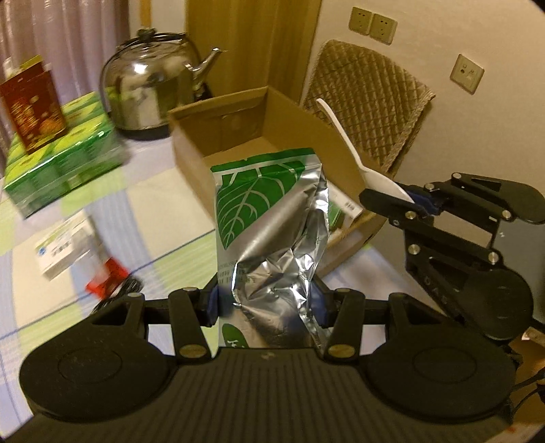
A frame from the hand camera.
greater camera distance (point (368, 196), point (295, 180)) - Point (368, 196).
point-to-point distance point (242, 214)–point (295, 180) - 0.034 metres.
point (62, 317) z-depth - 0.263 metres.
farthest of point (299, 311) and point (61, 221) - Point (61, 221).
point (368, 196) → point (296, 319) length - 0.114 metres.
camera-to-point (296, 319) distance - 0.119 metres.
